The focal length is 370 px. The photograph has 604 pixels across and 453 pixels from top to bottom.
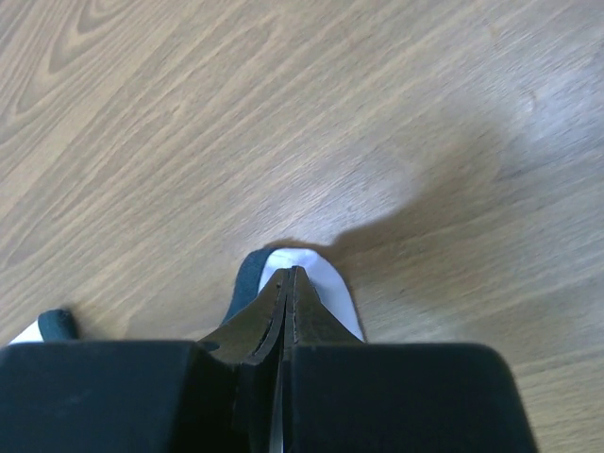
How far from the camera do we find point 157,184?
0.687 ft

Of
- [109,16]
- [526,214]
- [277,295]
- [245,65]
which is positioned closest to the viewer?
[277,295]

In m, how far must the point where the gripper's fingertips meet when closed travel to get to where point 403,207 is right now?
0.06

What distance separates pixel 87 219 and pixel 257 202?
12.9cm

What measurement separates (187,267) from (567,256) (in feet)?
0.59

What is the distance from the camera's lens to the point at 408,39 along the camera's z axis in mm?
145

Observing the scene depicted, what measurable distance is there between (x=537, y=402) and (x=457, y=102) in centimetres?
12.4

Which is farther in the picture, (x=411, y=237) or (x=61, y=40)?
(x=61, y=40)

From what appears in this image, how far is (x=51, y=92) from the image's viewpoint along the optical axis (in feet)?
0.76

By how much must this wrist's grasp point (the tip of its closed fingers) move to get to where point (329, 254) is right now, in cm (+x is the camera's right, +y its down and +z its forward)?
(1.7, -0.8, 2.5)

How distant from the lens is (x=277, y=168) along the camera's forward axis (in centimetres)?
17.7

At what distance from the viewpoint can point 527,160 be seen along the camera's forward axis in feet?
0.45

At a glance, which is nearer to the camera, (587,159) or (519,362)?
(587,159)

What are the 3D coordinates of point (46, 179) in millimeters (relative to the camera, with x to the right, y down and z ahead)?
(-173, -33, 248)

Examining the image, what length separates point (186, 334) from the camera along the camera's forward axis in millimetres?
221

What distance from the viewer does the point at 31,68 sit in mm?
234

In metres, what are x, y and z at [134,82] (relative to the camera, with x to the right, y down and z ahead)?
(-0.093, -0.080, 0.203)

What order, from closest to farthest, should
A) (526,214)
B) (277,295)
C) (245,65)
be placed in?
(277,295), (526,214), (245,65)

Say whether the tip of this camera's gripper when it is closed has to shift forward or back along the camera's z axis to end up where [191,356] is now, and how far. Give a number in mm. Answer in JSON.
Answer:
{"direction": "back", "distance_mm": 115}

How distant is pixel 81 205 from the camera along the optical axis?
0.781 ft

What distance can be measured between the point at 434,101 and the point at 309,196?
6.6 cm

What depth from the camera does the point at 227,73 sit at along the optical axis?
0.587 feet

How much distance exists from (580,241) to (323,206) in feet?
0.33

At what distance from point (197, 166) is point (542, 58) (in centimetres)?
15.6

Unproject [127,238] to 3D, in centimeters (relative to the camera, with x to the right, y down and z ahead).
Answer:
(-10.7, 0.6, 22.6)

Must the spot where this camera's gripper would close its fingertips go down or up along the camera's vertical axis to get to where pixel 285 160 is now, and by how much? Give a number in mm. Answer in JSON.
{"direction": "up", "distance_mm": 51}
